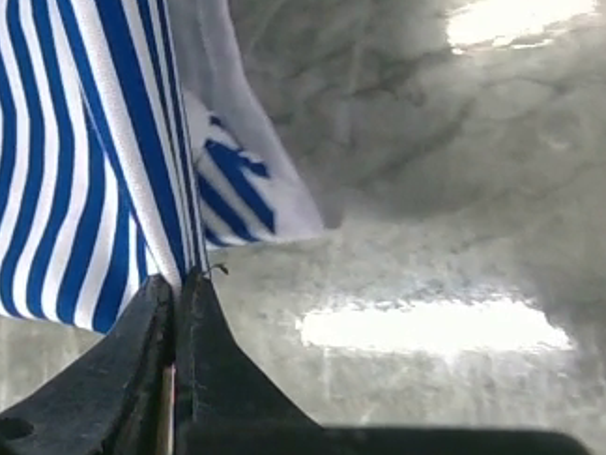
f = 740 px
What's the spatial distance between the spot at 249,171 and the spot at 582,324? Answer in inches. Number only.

3.5

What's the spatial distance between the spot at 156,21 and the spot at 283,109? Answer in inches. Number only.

2.4

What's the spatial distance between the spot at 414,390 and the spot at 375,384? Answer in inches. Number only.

0.4

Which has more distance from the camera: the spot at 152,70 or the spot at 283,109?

spot at 283,109

